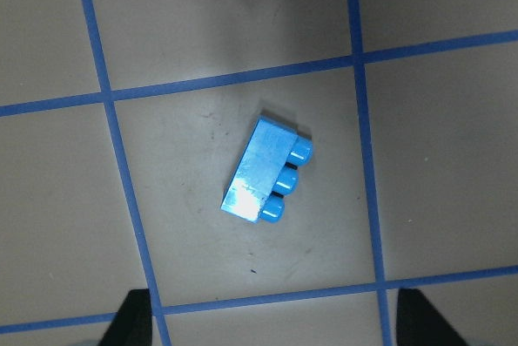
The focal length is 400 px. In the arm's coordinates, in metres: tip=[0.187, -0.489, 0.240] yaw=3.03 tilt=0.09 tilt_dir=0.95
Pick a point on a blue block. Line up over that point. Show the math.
Blue block: at (274, 145)
Spot straight below the gripper: (270, 169)
Offset right in the image ~ 0.004 m
Offset up in the image ~ 0.023 m
Image right, in the arm's axes = (cos(yaw), sin(yaw)) = (cos(3.03), sin(3.03)) = (-0.994, 0.111)
Image up, in the arm's axes = (-sin(yaw), cos(yaw)) = (-0.111, -0.994)
Move = offset right * image right + offset up * image up = 0.004 * (-0.994, 0.111) + 0.023 * (-0.111, -0.994) = (-0.007, -0.022) m
Goal = tip + move = (0.187, -0.489) + (-0.007, -0.022) = (0.180, -0.511) m
Length of the move = sqrt((-0.007)**2 + (-0.022)**2) = 0.023 m
Lined up before moving (within 0.02 m)? 0.023 >= 0.02, so no
